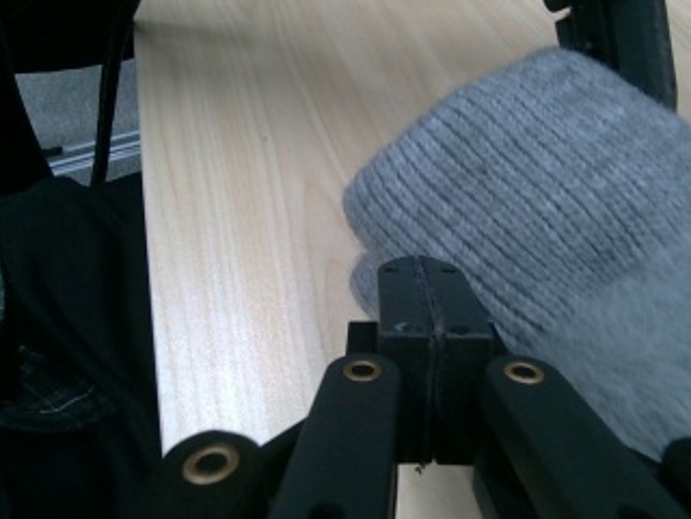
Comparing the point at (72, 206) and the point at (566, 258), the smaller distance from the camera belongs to the point at (566, 258).
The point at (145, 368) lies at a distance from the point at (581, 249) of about 23.4 cm.
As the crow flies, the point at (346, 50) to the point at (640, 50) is 15.6 cm.
